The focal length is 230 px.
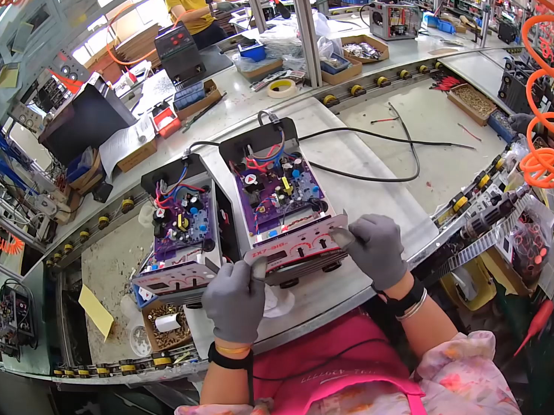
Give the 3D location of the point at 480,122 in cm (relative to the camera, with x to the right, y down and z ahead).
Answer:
(85.0, -34.5, 62.0)

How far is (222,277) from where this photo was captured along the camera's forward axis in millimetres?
287

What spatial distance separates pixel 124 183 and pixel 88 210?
235 mm

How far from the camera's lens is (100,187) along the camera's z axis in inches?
27.37

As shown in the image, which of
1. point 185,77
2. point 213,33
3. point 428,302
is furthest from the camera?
point 213,33

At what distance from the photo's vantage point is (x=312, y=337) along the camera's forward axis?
469 millimetres

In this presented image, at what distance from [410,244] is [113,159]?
1.015 metres

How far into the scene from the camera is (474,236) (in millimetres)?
352

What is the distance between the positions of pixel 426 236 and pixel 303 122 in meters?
0.493

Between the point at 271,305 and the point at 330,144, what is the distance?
1.469 feet

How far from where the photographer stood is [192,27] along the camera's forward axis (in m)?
1.144

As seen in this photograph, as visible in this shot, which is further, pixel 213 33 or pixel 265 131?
pixel 213 33

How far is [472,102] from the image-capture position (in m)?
0.668

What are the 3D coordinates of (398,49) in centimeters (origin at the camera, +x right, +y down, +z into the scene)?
(63.0, -81.2, 85.0)

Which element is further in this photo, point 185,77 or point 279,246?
point 185,77

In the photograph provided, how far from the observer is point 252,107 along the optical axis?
0.773 metres

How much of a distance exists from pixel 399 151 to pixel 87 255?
1.234 m

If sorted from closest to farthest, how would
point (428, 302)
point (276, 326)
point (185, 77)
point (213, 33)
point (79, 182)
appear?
point (428, 302), point (276, 326), point (79, 182), point (185, 77), point (213, 33)

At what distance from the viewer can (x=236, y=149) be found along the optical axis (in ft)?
1.351

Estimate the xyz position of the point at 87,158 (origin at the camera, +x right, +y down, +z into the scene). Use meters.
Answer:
(-0.810, -0.201, 0.713)

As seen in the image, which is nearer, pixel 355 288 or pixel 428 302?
pixel 428 302

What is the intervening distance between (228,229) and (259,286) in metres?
0.230

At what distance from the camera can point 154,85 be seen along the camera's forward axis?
3.830 ft
